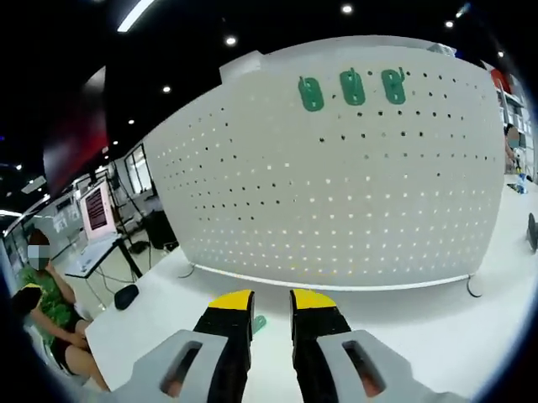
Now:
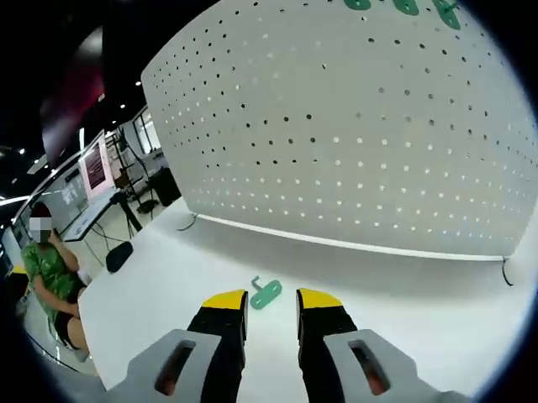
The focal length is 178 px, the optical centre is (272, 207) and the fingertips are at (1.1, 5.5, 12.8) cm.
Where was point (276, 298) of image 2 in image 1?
[264, 328]
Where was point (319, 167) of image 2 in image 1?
[300, 220]
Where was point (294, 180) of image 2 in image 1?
[281, 231]
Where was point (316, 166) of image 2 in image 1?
[298, 220]
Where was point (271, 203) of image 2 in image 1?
[263, 250]
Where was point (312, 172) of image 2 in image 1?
[295, 224]
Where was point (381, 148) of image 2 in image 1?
[347, 202]
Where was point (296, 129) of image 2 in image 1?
[280, 193]
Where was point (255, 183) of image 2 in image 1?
[248, 234]
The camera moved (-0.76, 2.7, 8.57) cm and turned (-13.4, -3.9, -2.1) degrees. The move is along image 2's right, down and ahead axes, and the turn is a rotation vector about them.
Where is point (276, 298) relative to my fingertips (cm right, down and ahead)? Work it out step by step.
Match in image 1: (264, 328)
Lens distortion: too large to triangulate
Estimated depth ≈ 19.7 cm
Right of the camera ≈ 0.5 cm
Down from the camera ≈ 11.2 cm
Offset = (right, down, depth) - fingertips = (0.5, 11.2, 19.7) - (1.1, 5.5, 12.8) = (-0.6, 5.7, 6.9) cm
Is that point where the fingertips would close? no
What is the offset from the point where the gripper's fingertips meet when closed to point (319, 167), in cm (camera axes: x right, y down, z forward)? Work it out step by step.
Match in image 1: (300, 220)
Lens distortion: too large to triangulate
Estimated depth ≈ 19.2 cm
Right of the camera ≈ 5.3 cm
Down from the camera ≈ -4.5 cm
Offset = (right, down, depth) - fingertips = (5.3, -4.5, 19.2) - (1.1, 5.5, 12.8) = (4.2, -10.0, 6.4) cm
Is that point where the fingertips would close? no
